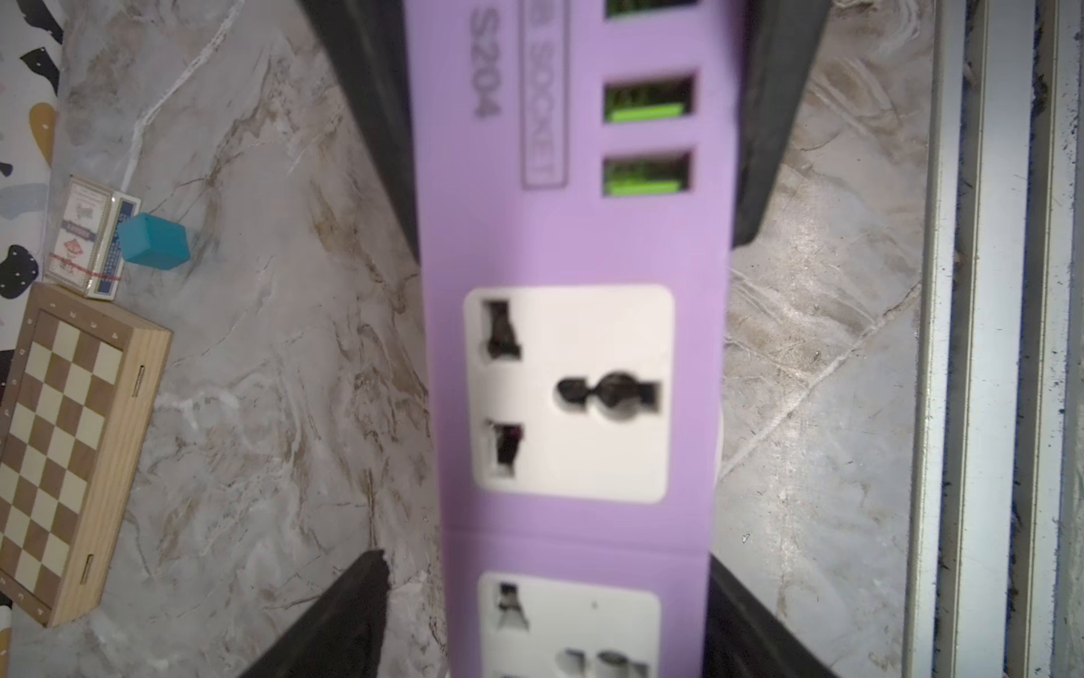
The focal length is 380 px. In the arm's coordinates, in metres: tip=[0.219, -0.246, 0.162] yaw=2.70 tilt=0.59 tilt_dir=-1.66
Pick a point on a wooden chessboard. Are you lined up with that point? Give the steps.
Wooden chessboard: pixel (88, 361)
Going straight down, the gripper lands at: (535, 568)
Error right in the picture ≈ -0.390 m
Error up in the picture ≈ 0.064 m
Picture right, in the arm's axes = (cos(yaw), sin(yaw)) = (cos(2.70), sin(2.70)) = (-0.904, 0.427)
Picture up, in the arm's axes = (-sin(yaw), cos(yaw)) = (-0.427, -0.904)
Move = error right × picture right + error up × picture up = -0.390 × (-0.904, 0.427) + 0.064 × (-0.427, -0.904) = (0.325, -0.224) m
Target = tip + move = (0.219, -0.246) + (0.325, -0.224) = (0.544, -0.470) m
Length of the move = √(0.325² + (-0.224)²) = 0.395 m
Lined up (within 0.02 m)? 0.395 ≥ 0.02, so no
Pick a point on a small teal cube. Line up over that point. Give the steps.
Small teal cube: pixel (152, 238)
Going straight down, the gripper lands at: (535, 568)
Error right in the picture ≈ -0.335 m
Error up in the picture ≈ 0.152 m
Picture right, in the arm's axes = (cos(yaw), sin(yaw)) = (cos(2.70), sin(2.70)) = (-0.904, 0.427)
Picture up, in the arm's axes = (-sin(yaw), cos(yaw)) = (-0.427, -0.904)
Move = error right × picture right + error up × picture up = -0.335 × (-0.904, 0.427) + 0.152 × (-0.427, -0.904) = (0.238, -0.280) m
Target = tip + move = (0.219, -0.246) + (0.238, -0.280) = (0.457, -0.526) m
Length of the move = √(0.238² + (-0.280)²) = 0.367 m
Lined up before moving (within 0.02 m)? 0.367 ≥ 0.02, so no
